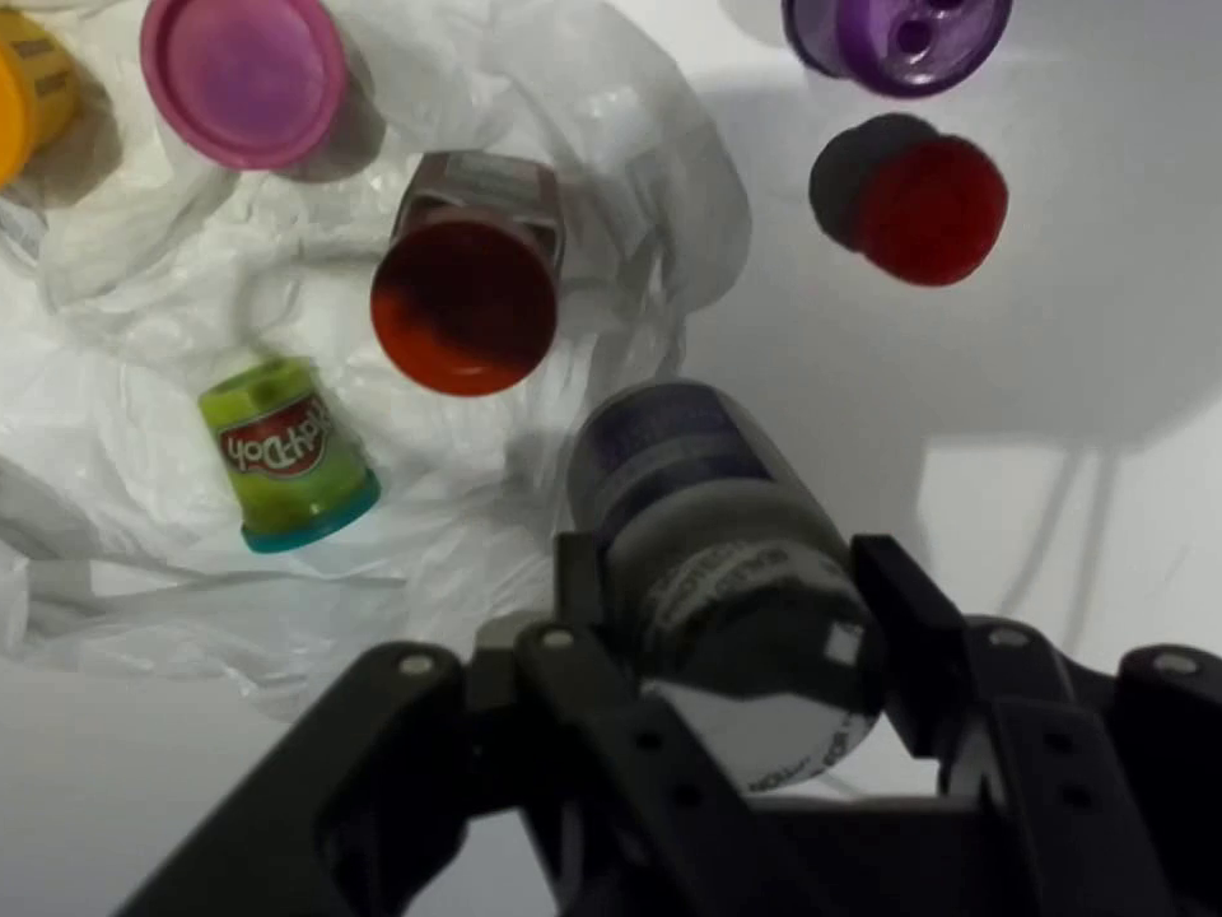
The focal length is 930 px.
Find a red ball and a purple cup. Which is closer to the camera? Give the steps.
Red ball: at (929, 218), depth ≈ 28.0 cm
Purple cup: at (239, 55), depth ≈ 24.0 cm
Depths: 24.0 < 28.0
Answer: purple cup
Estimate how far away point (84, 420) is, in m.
0.338
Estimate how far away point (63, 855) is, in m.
0.461
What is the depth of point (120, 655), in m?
0.331
